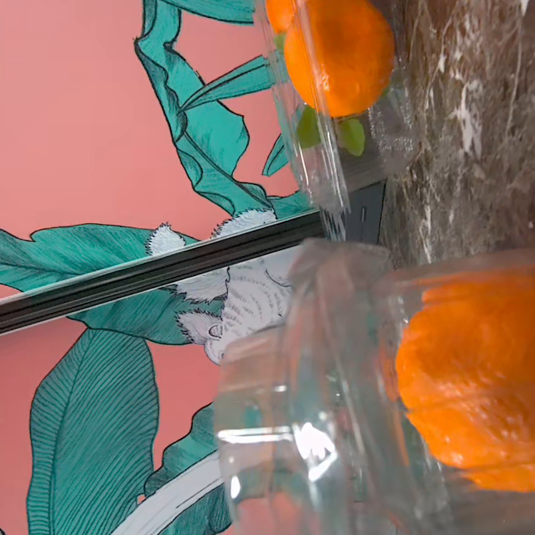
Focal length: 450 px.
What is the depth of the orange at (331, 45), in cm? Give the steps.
Actual span ≈ 6.0 cm
Edge pixels: (301, 15), (381, 95)
Span in pixels = √((381 − 301)² + (95 − 15)²) = 113 px
Distance = focal length × actual span / span in pixels = 450 × 6.0 / 113 = 23.9 cm
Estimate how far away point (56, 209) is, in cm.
56.9
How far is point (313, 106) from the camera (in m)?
0.26
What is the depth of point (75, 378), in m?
0.68
